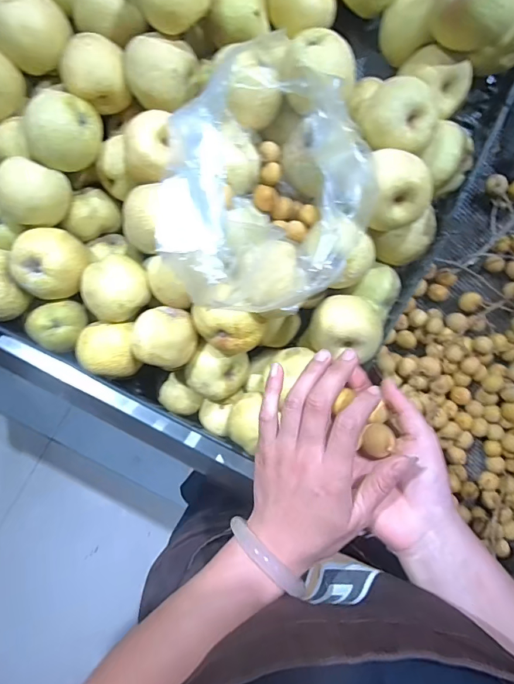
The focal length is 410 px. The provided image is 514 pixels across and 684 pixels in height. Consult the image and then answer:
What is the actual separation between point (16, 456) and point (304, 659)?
145.8 cm

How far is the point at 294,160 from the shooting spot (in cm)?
45.3

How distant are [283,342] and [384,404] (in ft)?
0.70

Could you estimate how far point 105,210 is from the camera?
559 millimetres

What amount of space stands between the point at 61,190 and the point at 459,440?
61.6 centimetres

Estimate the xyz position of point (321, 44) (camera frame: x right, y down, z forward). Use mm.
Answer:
(69, -315, 421)

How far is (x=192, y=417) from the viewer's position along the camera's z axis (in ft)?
1.94

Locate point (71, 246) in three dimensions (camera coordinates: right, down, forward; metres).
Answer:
(-0.229, -0.119, 0.508)

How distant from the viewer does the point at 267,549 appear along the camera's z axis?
0.31 metres

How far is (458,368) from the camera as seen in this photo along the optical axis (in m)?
0.56

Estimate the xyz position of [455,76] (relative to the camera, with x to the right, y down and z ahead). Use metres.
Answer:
(0.231, -0.310, 0.465)

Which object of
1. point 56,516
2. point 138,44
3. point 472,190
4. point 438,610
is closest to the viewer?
point 438,610

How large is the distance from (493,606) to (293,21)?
2.072ft

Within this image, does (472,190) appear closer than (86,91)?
No

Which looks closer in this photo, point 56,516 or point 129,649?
point 129,649

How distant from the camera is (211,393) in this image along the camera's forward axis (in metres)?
0.52

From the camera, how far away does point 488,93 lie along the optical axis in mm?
523

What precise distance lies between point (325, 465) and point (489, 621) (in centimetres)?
16.1

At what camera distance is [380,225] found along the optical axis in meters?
0.44

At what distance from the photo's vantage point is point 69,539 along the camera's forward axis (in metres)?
1.36

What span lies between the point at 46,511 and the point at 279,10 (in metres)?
1.50

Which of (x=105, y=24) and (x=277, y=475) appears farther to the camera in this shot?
(x=105, y=24)

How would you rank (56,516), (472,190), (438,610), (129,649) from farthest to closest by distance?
(56,516)
(472,190)
(129,649)
(438,610)
